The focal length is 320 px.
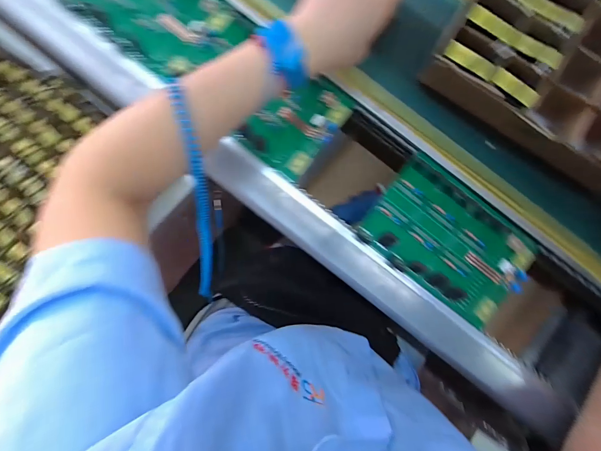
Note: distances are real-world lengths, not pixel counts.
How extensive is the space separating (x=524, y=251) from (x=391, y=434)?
10.03 inches

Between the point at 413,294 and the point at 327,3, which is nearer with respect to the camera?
the point at 327,3

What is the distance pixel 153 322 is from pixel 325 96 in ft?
0.952

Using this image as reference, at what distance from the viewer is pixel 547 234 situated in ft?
1.113

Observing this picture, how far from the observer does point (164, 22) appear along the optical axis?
1.216ft

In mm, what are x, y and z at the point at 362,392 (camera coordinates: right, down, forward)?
(57, 151, 288)

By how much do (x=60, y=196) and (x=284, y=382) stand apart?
210 mm

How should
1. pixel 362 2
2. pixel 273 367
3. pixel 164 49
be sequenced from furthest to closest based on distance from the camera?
pixel 164 49 → pixel 362 2 → pixel 273 367

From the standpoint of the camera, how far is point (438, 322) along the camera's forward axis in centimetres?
34.2

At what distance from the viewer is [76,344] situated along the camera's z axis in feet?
0.544

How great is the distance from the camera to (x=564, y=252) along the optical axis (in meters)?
0.340

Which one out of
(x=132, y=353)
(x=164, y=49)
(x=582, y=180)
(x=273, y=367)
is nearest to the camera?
(x=132, y=353)

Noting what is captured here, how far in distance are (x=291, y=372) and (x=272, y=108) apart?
27.3 cm

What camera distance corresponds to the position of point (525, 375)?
33.7 cm

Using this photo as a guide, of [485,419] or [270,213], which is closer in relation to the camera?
[270,213]

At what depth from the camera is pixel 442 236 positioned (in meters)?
0.353

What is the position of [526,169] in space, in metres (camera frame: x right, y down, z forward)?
(0.249, -0.061, 0.332)

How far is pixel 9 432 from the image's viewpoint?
5.50 inches

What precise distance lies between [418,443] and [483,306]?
165 millimetres

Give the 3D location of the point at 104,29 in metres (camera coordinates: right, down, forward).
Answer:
(-0.221, -0.223, 0.364)

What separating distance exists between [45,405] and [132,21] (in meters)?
0.392

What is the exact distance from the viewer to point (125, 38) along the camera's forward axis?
365 millimetres
